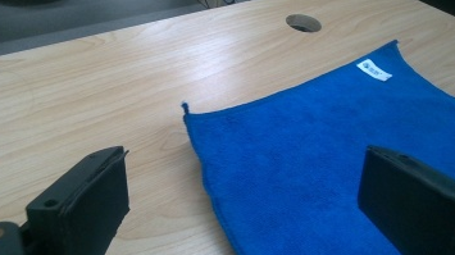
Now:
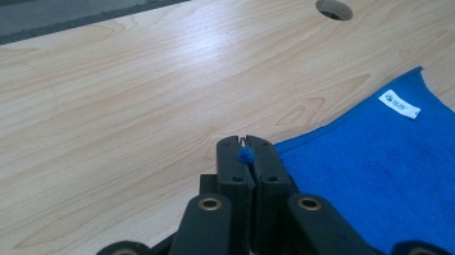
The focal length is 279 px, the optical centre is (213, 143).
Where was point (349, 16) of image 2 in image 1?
[318, 28]
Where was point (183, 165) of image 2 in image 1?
[140, 155]
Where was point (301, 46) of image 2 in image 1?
[267, 54]
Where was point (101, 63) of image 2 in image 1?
[79, 70]
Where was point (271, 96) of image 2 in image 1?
[231, 97]
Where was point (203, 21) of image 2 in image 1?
[176, 35]
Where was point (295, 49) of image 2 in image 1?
[261, 57]
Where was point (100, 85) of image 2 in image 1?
[75, 88]
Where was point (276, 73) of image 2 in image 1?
[239, 77]
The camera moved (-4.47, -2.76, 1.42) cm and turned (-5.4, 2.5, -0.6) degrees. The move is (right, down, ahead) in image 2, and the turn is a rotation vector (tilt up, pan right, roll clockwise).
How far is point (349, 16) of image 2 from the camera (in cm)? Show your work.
Same point in image 1: (318, 28)
Lens distortion: small
Corrected for the turn = (318, 28) rotated by (5.4, -2.5, 0.6) degrees = (310, -1)
Parallax in x = 310 - 349 = -39 px
Pixels from centre = 310 - 213 = 97 px
Depth = (focal length * move right - pixels from centre * move ahead) / parallax = (279 * (-4.47) - 97 * 1.42) / (-39) = (-1247.13 - 137.74) / (-39) = -1384.87 / (-39) = 35.5 cm
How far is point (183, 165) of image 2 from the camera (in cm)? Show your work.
Same point in image 1: (140, 155)
Lens distortion: small
Corrected for the turn = (140, 155) rotated by (5.4, -2.5, 0.6) degrees = (127, 128)
Parallax in x = 127 - 183 = -56 px
Pixels from centre = 127 - 213 = -86 px
Depth = (focal length * move right - pixels from centre * move ahead) / parallax = (279 * (-4.47) - (-86) * 1.42) / (-56) = (-1247.13 - (-122.12)) / (-56) = -1125.01 / (-56) = 20.1 cm
